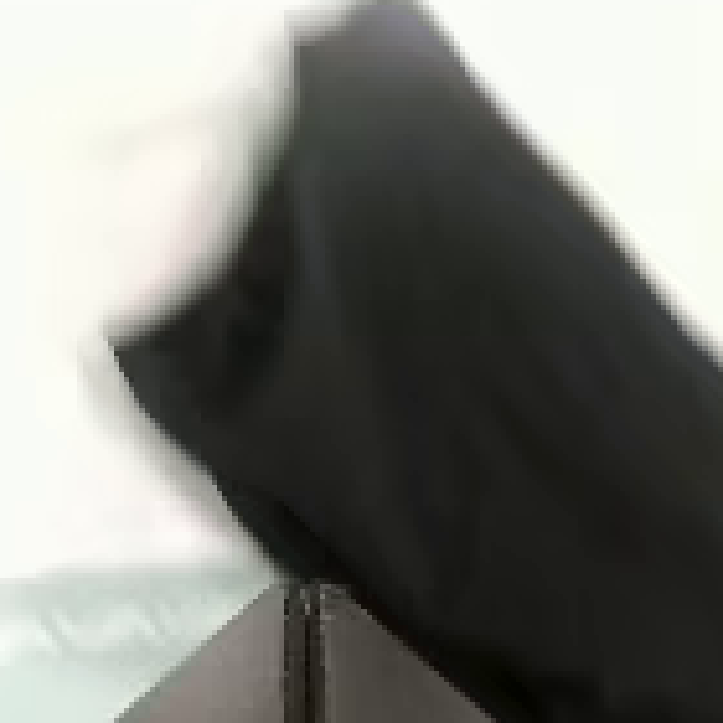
The spot at <2, 131> appears at a camera distance of 37.1 cm.
Comparing how far the spot at <653, 183> and the spot at <183, 462> are from the camera, the nearer is the spot at <183, 462>.
Relative to the camera, the spot at <503, 64> is deeper than the spot at <18, 529> by 12.6 cm.
The spot at <193, 219> appears at a camera distance of 40.4 cm.
distance from the spot at <653, 183> to the spot at <18, 529> is roughly 30.2 cm
The spot at <54, 611> sits 36.1 cm from the camera.
The segment joining the spot at <54, 611> and the spot at <2, 131> has a length of 14.4 cm.
